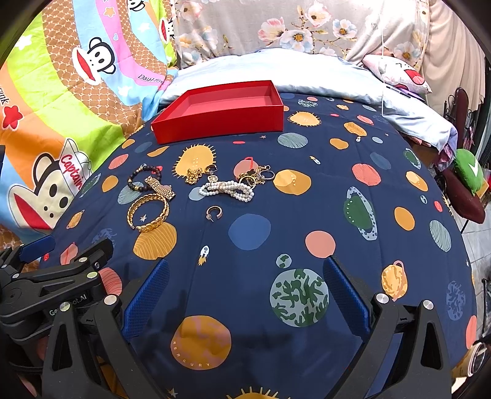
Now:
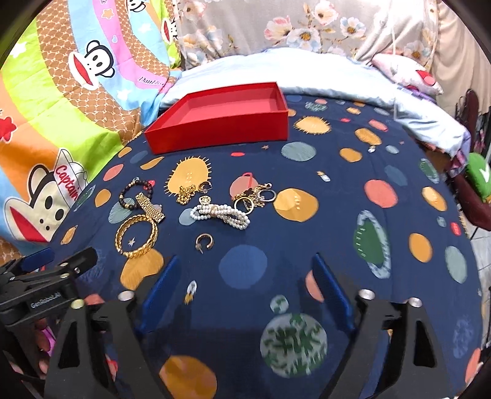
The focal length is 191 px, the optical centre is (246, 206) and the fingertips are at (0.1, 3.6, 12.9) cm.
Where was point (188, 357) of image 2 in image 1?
[202, 316]
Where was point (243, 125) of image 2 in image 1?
[243, 118]
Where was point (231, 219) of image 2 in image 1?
[237, 194]
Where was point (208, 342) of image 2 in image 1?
[221, 299]
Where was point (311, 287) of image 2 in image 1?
[311, 246]
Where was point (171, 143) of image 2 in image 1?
[175, 133]
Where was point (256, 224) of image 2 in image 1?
[259, 197]
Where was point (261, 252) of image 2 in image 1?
[265, 219]
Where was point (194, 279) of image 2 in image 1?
[206, 244]
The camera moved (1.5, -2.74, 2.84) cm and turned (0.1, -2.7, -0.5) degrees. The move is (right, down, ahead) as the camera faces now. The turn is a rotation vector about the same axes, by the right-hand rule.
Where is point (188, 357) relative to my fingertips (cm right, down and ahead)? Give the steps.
In image 1: (202, 316)
Lens distortion: too large to triangulate
Depth ≈ 10.9 cm
Right of the camera ≈ -4.5 cm
Down from the camera ≈ 11.8 cm
Offset = (right, down, depth) - fingertips = (-4.5, 11.8, 10.9) - (0.1, 3.6, 12.9) = (-4.6, 8.2, -2.0) cm
Between the fingers? no
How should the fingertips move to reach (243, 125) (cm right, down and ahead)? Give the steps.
In image 1: (243, 118)
Lens distortion: too large to triangulate
Depth ≈ 26.6 cm
Right of the camera ≈ -0.4 cm
Down from the camera ≈ -12.0 cm
Offset = (right, down, depth) - fingertips = (-0.4, -12.0, 26.6) - (0.1, 3.6, 12.9) = (-0.5, -15.6, 13.7) cm
Between the fingers? no
